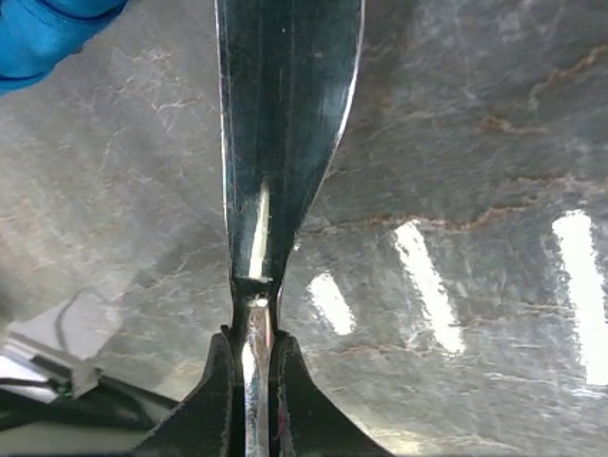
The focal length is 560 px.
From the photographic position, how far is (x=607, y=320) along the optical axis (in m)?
0.119

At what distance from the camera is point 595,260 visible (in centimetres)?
11.1

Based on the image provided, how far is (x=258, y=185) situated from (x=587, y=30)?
5.9 centimetres

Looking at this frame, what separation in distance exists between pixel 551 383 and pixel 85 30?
0.140m

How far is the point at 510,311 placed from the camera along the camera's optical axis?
0.439 ft

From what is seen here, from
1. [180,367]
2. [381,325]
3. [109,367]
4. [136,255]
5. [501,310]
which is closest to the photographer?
[501,310]

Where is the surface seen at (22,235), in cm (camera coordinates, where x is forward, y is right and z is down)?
(30.0, -15.6, 0.4)

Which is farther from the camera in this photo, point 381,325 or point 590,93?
point 381,325

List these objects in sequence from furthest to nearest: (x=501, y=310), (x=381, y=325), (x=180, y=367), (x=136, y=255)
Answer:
(x=180, y=367)
(x=136, y=255)
(x=381, y=325)
(x=501, y=310)

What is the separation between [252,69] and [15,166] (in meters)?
0.181

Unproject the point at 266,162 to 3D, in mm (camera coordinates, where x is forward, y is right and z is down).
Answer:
(106, -7, -12)

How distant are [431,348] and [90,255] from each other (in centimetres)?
17.2

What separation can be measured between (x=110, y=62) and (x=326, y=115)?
7.7 centimetres

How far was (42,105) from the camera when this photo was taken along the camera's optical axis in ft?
0.610

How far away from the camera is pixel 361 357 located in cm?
18.7

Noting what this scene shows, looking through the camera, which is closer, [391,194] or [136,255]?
[391,194]

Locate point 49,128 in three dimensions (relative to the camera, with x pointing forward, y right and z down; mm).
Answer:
(194, -90, -35)

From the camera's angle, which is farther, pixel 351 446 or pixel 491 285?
pixel 491 285

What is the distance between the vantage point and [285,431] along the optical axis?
0.267ft

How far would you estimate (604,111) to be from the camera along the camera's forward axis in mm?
91

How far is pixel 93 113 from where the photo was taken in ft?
0.564

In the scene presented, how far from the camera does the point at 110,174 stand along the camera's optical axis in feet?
0.635

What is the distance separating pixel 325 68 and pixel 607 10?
0.136 ft
